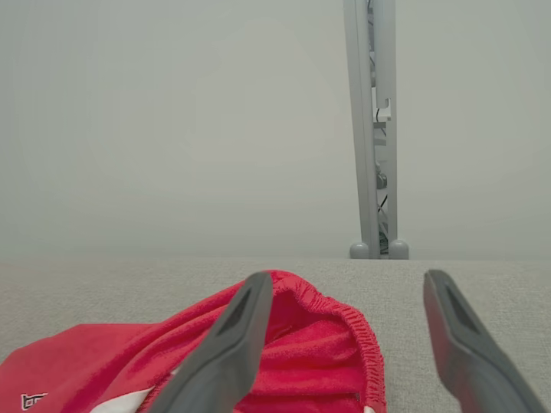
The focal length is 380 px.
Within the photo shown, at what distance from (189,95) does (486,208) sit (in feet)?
1.82

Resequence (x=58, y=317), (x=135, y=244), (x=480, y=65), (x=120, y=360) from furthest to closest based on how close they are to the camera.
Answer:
(x=135, y=244) → (x=480, y=65) → (x=58, y=317) → (x=120, y=360)

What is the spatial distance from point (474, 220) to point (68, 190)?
0.81 m

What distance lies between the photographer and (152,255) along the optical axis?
86.7cm

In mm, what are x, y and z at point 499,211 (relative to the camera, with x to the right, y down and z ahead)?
(392, 6, 612)

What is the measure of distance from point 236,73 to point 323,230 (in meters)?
0.31

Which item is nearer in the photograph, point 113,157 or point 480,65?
point 480,65

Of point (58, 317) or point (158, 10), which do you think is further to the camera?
point (158, 10)

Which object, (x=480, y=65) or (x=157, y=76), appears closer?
(x=480, y=65)

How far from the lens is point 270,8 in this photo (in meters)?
0.62

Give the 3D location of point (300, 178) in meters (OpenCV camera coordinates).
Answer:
(0.047, -0.050, 0.706)

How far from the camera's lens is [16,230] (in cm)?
93.6

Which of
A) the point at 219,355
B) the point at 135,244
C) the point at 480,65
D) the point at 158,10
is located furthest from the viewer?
the point at 135,244

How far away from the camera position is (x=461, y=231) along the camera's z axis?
0.65 metres

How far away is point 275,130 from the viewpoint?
68.6 cm

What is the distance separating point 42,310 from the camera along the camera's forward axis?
422 millimetres

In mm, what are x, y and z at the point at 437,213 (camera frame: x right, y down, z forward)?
(294, 10, 653)

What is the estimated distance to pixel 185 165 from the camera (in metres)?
0.76

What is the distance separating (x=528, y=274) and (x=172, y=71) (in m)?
0.63

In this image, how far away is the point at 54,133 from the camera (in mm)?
810

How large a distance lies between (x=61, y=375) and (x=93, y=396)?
5.5 centimetres

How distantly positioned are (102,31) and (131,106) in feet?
0.40

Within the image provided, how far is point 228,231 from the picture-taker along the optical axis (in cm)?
78.8
